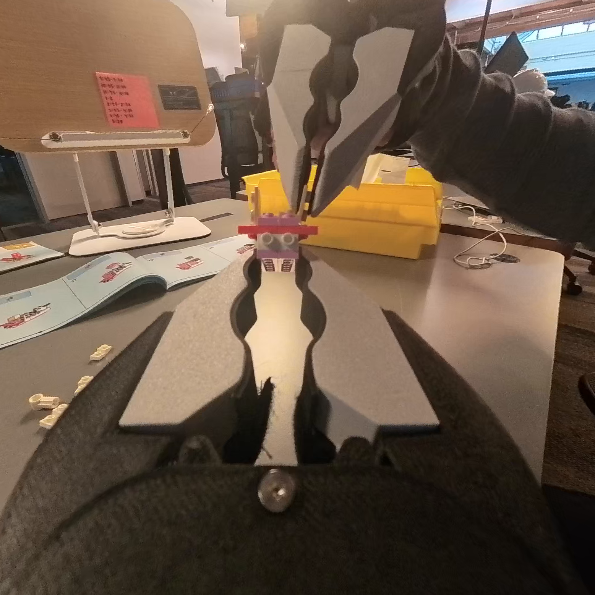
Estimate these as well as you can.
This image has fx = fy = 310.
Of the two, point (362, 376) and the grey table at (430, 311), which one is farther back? the grey table at (430, 311)
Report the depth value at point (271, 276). 39.1 cm
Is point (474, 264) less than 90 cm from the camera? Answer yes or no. yes
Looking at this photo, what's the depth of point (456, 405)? 7.2 cm
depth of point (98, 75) 43.3 cm
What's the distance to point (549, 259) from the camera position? 44.1 cm
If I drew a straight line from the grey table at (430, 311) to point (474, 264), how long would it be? 15.5 cm
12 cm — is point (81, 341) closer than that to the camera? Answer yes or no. no
